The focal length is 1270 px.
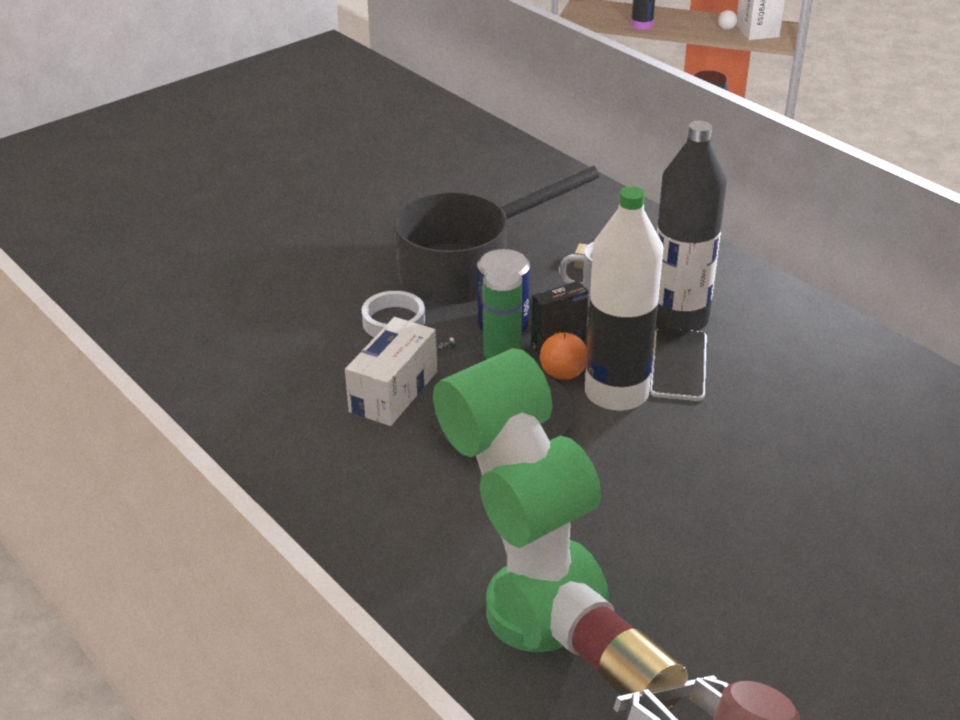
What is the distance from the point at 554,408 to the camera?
1691mm

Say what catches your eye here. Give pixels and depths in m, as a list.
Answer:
- bottle (690, 231): 1.733 m
- pot (460, 231): 2.011 m

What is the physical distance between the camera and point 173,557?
1573 mm

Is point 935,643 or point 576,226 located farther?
point 576,226

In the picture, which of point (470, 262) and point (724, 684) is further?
point (470, 262)

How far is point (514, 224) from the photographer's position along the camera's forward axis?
2077 millimetres

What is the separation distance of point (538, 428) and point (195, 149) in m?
1.221

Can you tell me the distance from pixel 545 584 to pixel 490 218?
30.68 inches

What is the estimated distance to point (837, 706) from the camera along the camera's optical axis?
4.351 feet

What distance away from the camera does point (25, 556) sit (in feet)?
7.871

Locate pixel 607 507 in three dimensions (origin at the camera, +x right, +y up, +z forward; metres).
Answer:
(0.157, -0.181, 1.560)

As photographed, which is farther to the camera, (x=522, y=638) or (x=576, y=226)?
(x=576, y=226)

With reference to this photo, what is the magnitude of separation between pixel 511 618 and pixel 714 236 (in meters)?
0.654

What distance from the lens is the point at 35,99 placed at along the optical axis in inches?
91.73

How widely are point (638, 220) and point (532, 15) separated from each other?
0.919 metres

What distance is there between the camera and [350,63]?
256.2 cm

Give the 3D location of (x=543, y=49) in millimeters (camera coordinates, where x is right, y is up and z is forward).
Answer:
(118, 577, 2356)

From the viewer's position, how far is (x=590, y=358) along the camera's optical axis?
5.529ft
